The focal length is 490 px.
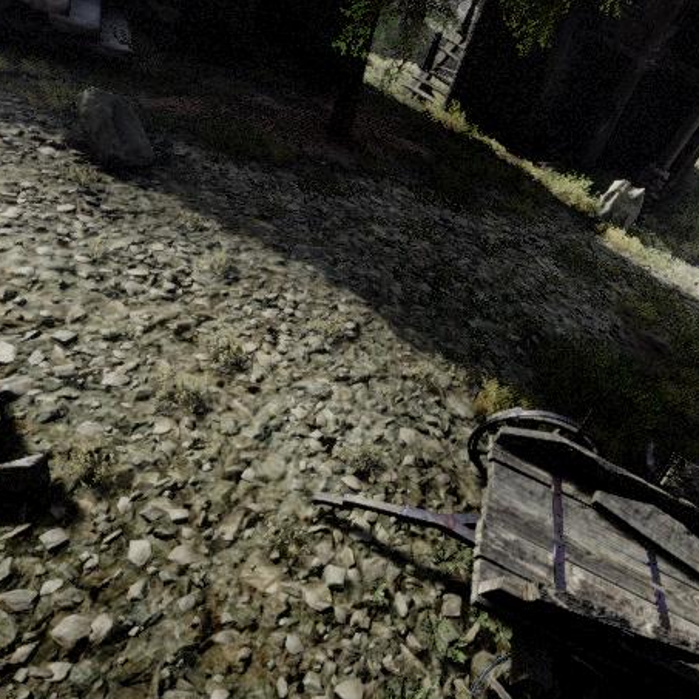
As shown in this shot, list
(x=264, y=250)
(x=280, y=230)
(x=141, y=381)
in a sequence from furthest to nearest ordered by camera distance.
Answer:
(x=280, y=230)
(x=264, y=250)
(x=141, y=381)

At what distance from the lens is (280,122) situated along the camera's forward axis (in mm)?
11344

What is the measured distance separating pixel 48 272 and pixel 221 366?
212 centimetres

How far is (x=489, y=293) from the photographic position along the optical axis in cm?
825

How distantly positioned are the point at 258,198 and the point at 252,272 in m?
2.24

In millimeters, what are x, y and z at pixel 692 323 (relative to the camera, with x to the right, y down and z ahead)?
(6817, -528, 9186)

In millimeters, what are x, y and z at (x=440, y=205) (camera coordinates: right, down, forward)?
(2018, -3109, 10669)

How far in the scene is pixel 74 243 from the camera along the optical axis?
19.9ft

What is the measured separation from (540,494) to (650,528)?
39.2 inches

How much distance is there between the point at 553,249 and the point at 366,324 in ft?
20.4

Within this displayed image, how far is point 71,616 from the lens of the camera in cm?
311

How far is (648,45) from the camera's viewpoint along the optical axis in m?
13.1

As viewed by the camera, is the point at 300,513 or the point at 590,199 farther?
the point at 590,199

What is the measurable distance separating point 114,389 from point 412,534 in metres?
2.91

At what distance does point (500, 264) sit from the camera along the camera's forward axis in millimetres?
9353

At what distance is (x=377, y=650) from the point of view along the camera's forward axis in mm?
3422

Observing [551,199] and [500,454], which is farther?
[551,199]

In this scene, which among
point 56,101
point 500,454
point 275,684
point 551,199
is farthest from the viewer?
point 551,199

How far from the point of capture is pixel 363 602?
3659 millimetres

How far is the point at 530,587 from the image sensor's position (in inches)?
97.7

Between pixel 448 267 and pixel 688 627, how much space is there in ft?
19.6

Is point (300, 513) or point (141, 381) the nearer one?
point (300, 513)

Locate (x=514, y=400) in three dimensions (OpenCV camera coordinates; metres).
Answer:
(1.98, 0.60, 5.67)
